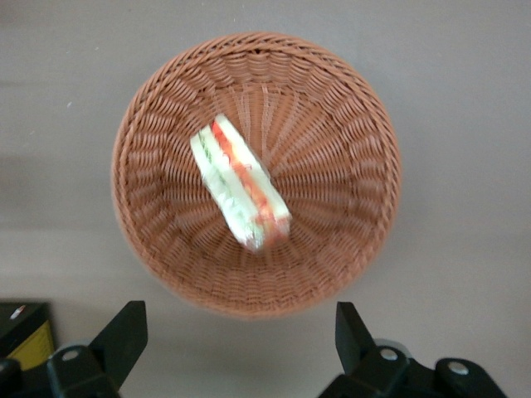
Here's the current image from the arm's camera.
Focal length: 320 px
**What would the coordinates of the sandwich be in the camera's reference frame (x right, y down, z forward), in mm?**
-23, -16, 274

